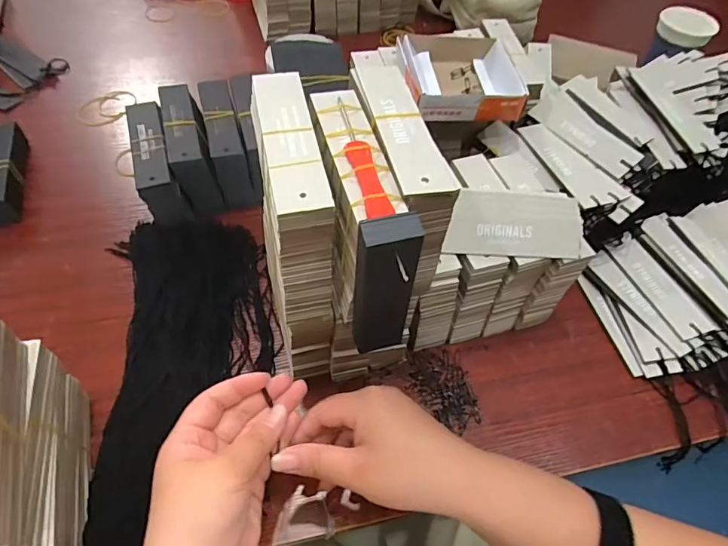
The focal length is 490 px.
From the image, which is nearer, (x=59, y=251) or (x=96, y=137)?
(x=59, y=251)

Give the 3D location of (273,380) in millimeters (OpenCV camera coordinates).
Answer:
(-63, 75, 338)

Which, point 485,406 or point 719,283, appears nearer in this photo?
point 485,406

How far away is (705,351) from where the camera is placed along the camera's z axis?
0.445m

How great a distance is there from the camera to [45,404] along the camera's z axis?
327 mm

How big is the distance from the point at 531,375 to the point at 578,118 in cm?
28.0

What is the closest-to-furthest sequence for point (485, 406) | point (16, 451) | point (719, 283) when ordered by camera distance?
point (16, 451), point (485, 406), point (719, 283)

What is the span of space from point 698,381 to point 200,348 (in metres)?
0.454

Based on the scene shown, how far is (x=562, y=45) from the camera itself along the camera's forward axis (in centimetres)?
72.6

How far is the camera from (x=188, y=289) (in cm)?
44.8

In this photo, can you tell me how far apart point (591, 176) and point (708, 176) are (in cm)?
21.1

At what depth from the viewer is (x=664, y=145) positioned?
0.550 meters

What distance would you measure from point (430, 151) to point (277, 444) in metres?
0.217

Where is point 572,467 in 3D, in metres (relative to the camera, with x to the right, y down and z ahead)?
(0.173, 0.162, 0.405)

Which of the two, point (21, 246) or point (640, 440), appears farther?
point (21, 246)

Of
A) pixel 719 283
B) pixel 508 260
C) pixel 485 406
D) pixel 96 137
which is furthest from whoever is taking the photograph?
pixel 96 137

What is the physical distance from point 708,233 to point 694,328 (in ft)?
0.448

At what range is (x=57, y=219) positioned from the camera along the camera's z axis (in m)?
0.531

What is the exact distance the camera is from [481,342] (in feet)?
1.523

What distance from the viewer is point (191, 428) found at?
12.26 inches

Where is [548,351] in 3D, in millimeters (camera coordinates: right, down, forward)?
(175, 75, 461)

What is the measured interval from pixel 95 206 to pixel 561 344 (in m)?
0.520

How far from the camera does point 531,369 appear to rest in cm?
45.0
